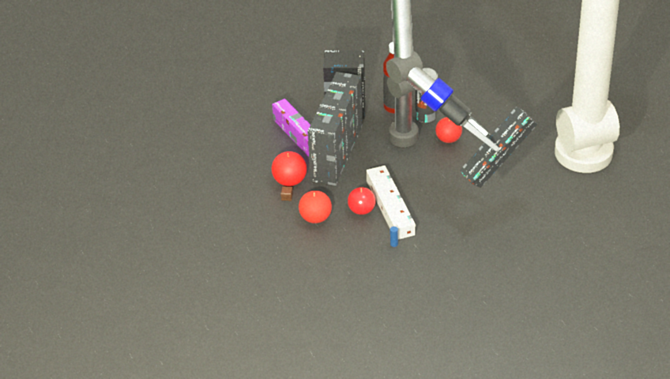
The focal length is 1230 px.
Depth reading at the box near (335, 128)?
~2.76 m
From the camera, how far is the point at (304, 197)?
~2.73 m
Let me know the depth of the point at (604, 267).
~2.64 m
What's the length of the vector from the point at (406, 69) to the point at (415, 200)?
~0.35 m
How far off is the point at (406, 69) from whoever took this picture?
~2.60 m
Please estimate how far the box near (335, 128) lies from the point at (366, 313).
~0.45 m
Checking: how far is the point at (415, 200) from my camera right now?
~2.80 m
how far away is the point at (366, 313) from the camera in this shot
~2.57 m
